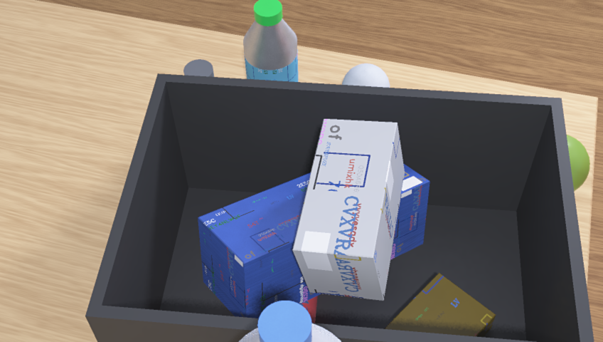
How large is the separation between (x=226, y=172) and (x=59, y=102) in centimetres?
25.9

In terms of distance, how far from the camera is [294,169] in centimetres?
84.9

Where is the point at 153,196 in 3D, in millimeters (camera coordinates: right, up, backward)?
(-138, -23, -745)

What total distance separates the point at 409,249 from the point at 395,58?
4.153 feet

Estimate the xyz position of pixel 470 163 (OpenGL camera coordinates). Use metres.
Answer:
(0.171, 0.008, -0.811)

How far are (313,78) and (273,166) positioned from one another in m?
0.193

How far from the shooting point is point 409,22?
2049mm

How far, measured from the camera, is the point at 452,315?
75.7cm

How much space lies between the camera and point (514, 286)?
31.84 inches

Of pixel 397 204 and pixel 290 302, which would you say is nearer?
pixel 290 302

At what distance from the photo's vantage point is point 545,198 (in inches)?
28.78

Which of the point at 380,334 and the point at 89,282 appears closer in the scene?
the point at 380,334

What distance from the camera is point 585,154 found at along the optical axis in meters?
0.847

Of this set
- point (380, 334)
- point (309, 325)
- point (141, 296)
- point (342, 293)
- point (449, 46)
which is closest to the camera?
point (309, 325)

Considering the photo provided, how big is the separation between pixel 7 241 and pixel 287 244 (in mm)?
365

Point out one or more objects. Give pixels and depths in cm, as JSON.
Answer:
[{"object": "box", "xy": [351, 209], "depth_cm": 62.7}]

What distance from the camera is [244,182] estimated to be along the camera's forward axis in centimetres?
87.4

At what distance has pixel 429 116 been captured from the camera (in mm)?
763
